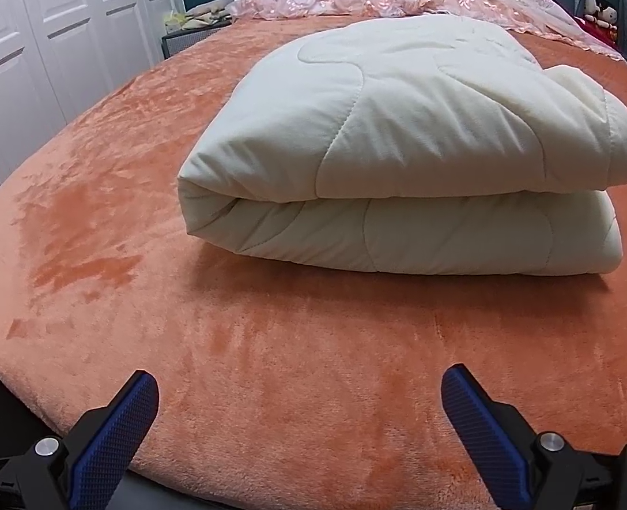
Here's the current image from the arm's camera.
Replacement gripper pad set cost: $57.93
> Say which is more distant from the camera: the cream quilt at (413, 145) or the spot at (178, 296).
the spot at (178, 296)
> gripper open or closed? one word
Open
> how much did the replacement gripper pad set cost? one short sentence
The replacement gripper pad set cost $57.93.
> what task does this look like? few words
Folding a quilt
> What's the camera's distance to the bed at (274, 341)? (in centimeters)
17.6 centimeters
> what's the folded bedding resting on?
It's resting on an orange plush cover spread over the bed.
